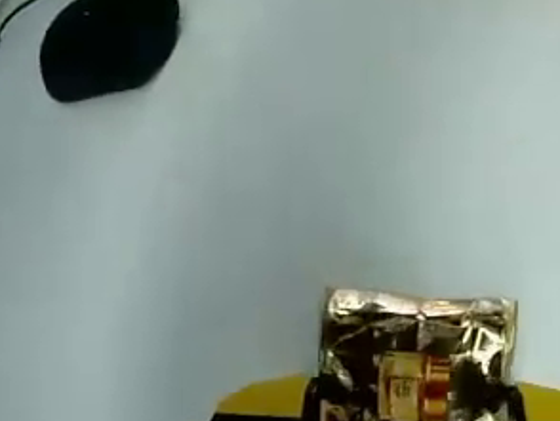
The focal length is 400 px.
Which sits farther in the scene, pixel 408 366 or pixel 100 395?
pixel 100 395

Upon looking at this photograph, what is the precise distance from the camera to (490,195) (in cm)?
12.6

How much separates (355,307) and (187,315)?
6.4cm

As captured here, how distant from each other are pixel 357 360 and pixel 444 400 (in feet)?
0.10

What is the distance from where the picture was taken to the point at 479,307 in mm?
114

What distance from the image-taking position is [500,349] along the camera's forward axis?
0.11m

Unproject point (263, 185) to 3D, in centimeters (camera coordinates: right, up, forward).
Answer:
(-0.6, 0.9, 15.2)

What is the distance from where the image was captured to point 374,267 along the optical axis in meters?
0.13

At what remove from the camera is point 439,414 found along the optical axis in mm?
108

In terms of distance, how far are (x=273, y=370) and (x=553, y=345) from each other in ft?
0.32

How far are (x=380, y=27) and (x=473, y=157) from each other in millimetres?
71

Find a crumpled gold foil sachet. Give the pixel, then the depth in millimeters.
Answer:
(420, 370), 113 millimeters

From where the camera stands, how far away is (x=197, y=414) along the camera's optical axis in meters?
0.14

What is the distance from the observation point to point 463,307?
0.12m

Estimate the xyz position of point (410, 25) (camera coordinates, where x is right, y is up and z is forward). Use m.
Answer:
(0.052, 0.080, 0.153)

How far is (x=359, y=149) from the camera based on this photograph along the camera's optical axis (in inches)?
5.68

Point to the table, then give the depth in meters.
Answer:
[534,141], 0.125 meters

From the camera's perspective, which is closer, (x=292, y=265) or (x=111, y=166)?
(x=292, y=265)
